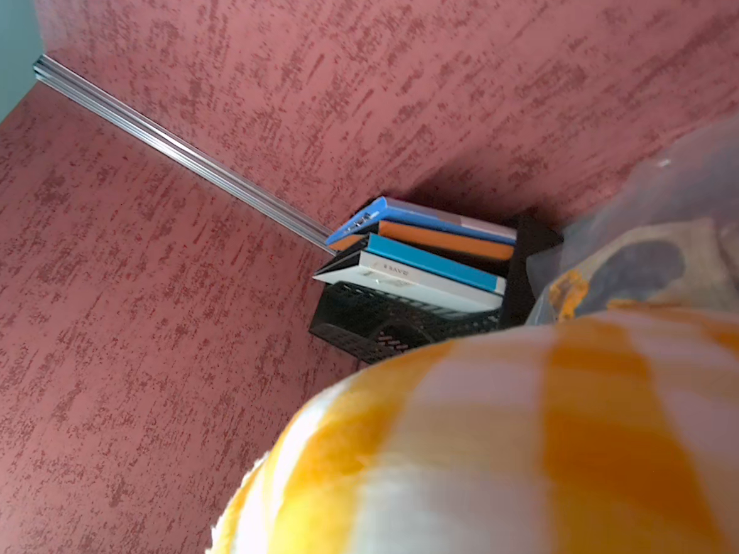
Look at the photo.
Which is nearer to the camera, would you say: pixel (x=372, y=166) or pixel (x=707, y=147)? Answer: pixel (x=707, y=147)
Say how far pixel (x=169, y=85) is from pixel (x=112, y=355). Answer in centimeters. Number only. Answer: 47.6
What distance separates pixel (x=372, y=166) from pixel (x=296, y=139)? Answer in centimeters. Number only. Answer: 15.0
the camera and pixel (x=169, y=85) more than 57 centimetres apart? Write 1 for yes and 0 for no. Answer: 1
